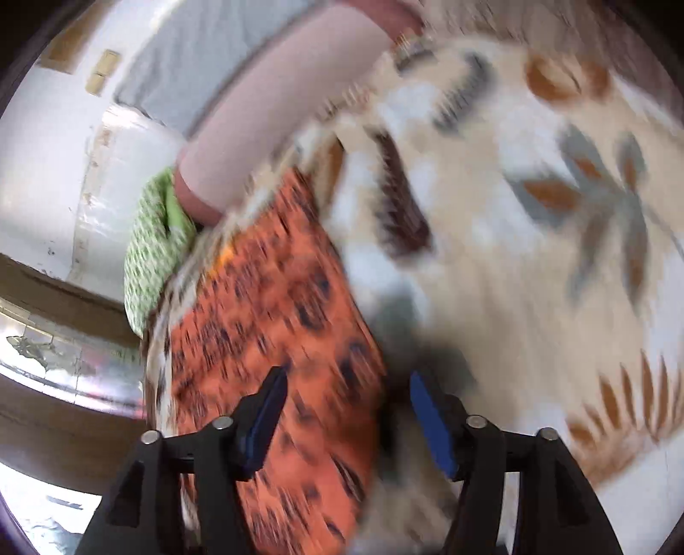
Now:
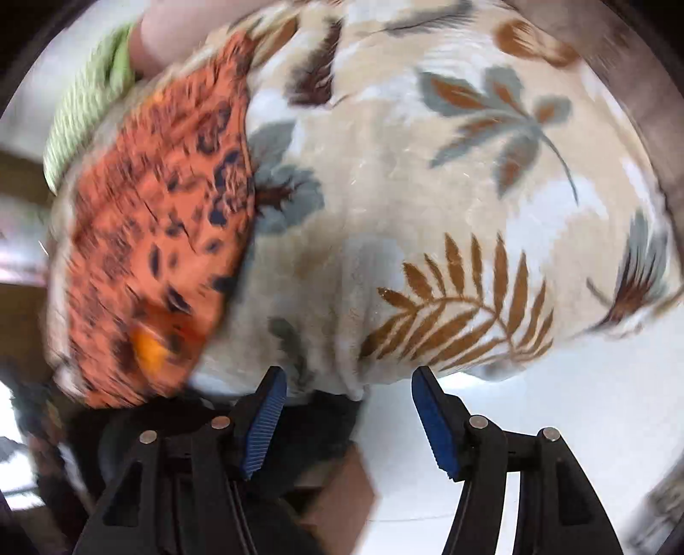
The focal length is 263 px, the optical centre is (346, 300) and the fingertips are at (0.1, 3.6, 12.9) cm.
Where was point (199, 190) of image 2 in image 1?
[322, 377]
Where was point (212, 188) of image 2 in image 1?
[340, 380]
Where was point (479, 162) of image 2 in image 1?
[608, 275]
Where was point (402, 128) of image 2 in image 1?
[528, 266]
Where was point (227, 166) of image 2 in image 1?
[353, 357]
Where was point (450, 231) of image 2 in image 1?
[603, 371]
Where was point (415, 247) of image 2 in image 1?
[578, 402]
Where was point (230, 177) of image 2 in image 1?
[361, 372]
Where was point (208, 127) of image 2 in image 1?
[304, 294]
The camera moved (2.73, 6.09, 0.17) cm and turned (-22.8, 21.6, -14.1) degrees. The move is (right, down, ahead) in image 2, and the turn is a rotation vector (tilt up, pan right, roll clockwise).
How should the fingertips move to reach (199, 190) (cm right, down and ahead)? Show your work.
Match in image 1: (322, 377)
Lens distortion: too large to triangulate
Depth ≈ 16.8 cm
Right of the camera ≈ -11.5 cm
Down from the camera ≈ -8.6 cm
From the fingertips = (right, down, depth) - fingertips = (-11.5, -8.6, 16.8) - (0.1, 3.6, 12.9) = (-11.6, -12.2, 3.9) cm
Between the fingers? no
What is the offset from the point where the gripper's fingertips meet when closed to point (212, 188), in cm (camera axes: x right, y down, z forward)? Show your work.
Match in image 1: (340, 380)
Lens distortion: too large to triangulate
Depth ≈ 16.6 cm
Right of the camera ≈ -10.1 cm
Down from the camera ≈ -8.5 cm
From the fingertips = (right, down, depth) - fingertips = (-10.1, -8.5, 16.6) - (0.1, 3.6, 12.9) = (-10.2, -12.1, 3.7) cm
Between the fingers? no
